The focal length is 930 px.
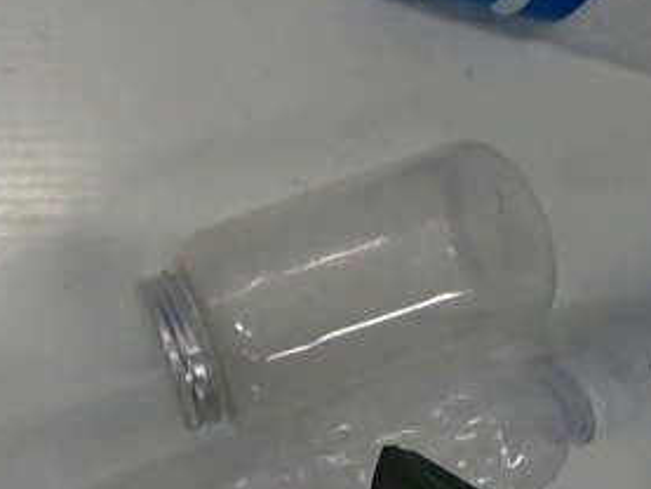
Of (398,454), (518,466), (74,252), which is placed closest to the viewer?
(398,454)

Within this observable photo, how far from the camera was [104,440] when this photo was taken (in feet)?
1.087

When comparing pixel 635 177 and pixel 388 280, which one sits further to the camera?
pixel 635 177

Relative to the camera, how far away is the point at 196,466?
342 mm

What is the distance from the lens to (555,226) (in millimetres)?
384

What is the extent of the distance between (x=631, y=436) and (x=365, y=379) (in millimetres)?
116

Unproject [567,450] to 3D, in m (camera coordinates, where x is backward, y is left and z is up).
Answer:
(-0.387, -0.096, -0.084)

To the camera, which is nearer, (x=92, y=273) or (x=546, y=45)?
(x=92, y=273)

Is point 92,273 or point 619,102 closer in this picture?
point 92,273

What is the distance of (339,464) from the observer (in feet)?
1.175

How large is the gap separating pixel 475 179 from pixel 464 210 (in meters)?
0.012

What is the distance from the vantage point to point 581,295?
0.388m

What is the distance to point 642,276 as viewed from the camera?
0.395m

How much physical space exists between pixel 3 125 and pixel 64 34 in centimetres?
3.9

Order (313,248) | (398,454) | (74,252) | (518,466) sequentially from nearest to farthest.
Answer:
(398,454)
(74,252)
(313,248)
(518,466)

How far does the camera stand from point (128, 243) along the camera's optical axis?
0.334 meters

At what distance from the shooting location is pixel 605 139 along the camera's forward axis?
1.278ft

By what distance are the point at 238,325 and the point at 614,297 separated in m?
0.153

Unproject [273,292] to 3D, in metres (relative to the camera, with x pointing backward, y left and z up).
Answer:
(-0.350, 0.020, -0.018)

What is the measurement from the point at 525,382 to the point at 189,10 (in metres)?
0.193

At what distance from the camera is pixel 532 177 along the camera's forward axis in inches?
15.00

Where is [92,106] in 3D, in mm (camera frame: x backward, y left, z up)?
(-330, 84, 50)

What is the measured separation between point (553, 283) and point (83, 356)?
7.32 inches
